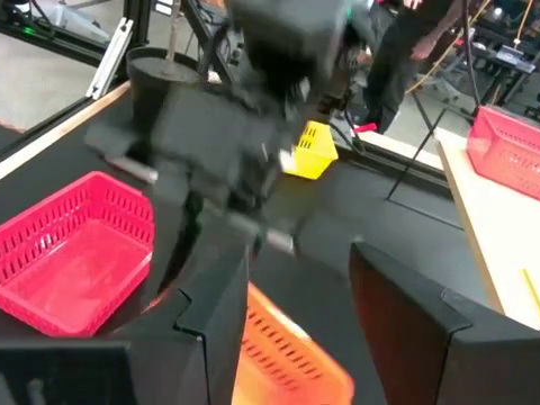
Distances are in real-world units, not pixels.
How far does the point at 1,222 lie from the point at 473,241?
0.463 meters

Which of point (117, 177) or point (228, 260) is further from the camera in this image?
point (117, 177)

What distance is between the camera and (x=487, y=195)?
1.399ft

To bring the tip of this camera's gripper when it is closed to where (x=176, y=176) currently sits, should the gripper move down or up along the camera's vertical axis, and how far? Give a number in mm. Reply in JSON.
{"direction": "up", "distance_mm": 33}

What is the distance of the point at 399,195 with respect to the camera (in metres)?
0.667

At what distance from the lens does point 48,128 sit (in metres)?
0.501

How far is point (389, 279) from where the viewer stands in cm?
8.1

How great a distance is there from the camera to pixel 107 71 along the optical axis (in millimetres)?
608

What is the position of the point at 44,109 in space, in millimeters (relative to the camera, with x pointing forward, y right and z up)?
(1965, -1211, 499)

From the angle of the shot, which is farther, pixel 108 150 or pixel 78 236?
pixel 78 236

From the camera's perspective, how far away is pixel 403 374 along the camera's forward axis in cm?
7.6

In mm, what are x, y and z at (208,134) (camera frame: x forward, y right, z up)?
(165, -27, 31)

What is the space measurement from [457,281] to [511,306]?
10.35 inches

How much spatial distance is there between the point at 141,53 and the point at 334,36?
0.478 meters

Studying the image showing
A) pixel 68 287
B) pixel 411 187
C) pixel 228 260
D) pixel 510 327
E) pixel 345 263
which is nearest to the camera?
pixel 510 327

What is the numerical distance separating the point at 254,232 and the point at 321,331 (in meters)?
0.218

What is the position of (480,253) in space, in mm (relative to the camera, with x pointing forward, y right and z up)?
(326, 190, -46)

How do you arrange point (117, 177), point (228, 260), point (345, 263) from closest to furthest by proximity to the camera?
point (228, 260)
point (345, 263)
point (117, 177)

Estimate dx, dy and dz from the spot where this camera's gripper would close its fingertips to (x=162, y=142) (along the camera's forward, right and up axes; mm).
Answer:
(59, -60, 46)

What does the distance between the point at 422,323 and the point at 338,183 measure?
57.5 cm

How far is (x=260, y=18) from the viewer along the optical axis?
0.519 feet

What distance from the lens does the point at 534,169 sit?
0.449 metres

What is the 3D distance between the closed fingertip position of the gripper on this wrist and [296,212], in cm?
42.4

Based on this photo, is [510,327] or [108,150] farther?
[108,150]

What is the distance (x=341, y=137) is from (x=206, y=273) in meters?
0.684

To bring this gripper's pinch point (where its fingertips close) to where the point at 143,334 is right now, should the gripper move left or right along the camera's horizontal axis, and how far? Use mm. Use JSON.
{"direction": "left", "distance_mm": 31}

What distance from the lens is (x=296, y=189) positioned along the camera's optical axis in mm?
579
